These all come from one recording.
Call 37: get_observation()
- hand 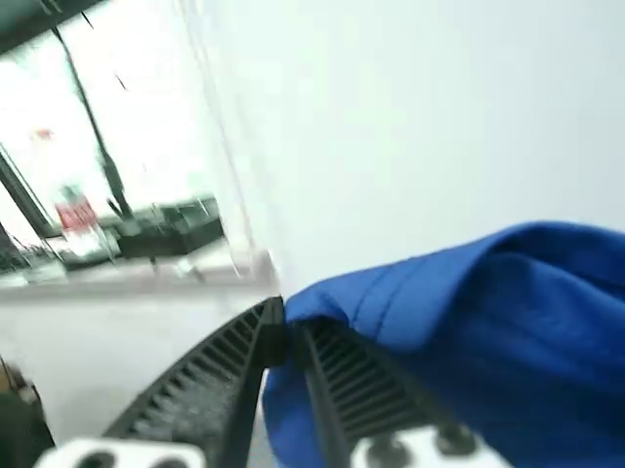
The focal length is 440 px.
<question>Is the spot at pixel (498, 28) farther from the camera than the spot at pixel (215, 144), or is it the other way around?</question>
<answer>The spot at pixel (215, 144).</answer>
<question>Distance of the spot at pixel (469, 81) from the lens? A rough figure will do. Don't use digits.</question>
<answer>Four hundred seventy-eight millimetres.</answer>
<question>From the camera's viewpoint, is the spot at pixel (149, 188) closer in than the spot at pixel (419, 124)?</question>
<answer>No.</answer>
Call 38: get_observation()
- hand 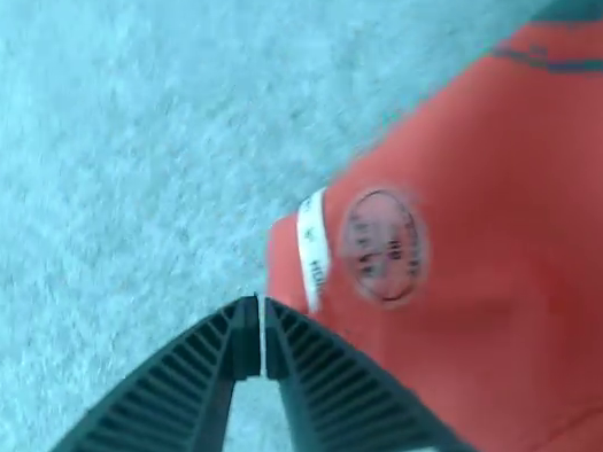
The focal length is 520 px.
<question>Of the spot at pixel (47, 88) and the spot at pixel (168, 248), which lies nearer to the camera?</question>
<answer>The spot at pixel (168, 248).</answer>
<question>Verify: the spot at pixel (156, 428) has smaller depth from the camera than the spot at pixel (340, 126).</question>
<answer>Yes.</answer>
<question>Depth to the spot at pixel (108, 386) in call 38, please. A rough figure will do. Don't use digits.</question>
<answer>Two hundred thirty millimetres.</answer>
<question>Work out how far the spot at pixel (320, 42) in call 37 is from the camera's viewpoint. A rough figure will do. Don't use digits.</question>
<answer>Five hundred twenty-five millimetres.</answer>
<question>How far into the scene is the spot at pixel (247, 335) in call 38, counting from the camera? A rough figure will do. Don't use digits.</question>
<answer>One hundred twenty-one millimetres.</answer>
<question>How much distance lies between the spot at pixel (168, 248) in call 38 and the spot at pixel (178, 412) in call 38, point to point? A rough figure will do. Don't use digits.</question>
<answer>One hundred forty-six millimetres.</answer>
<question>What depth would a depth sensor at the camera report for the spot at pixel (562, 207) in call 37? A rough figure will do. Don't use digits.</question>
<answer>Four hundred seventy-nine millimetres.</answer>
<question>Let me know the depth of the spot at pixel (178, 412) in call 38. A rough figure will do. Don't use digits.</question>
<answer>Ninety-one millimetres.</answer>
